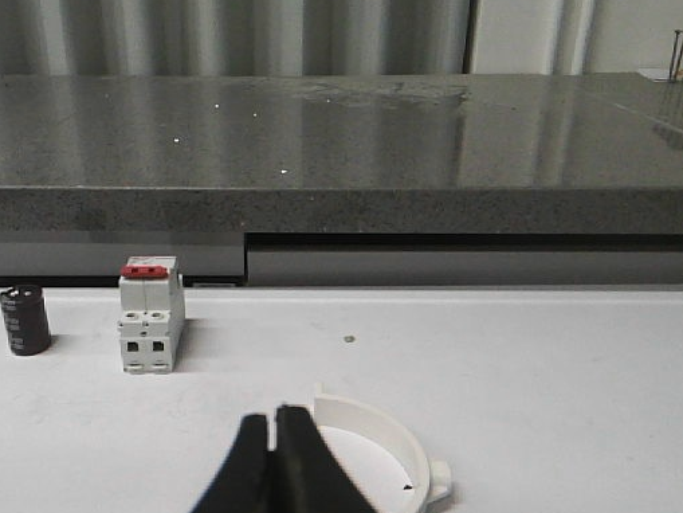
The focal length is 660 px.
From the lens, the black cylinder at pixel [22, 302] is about 47.6 centimeters away.
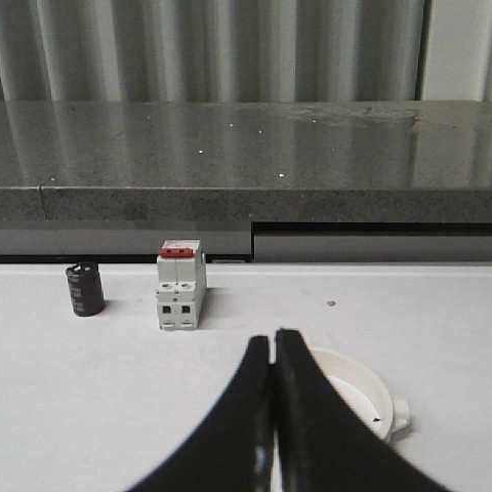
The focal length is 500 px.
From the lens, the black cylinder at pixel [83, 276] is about 47.8 centimeters away.
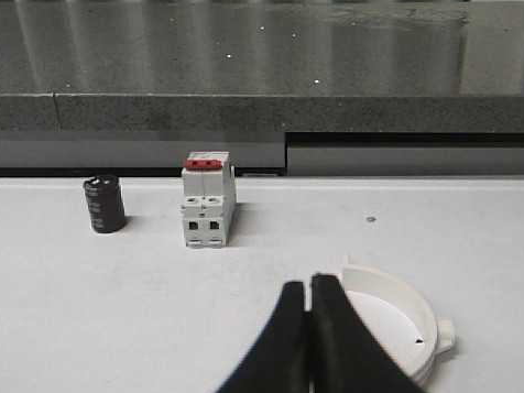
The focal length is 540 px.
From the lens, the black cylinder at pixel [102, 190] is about 47.6 centimeters away.
